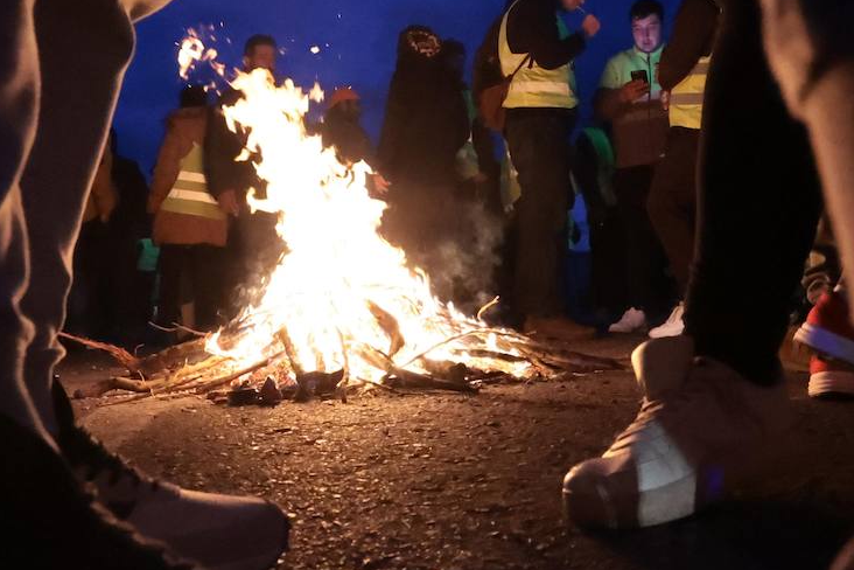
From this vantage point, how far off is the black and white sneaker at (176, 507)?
84.8 cm.

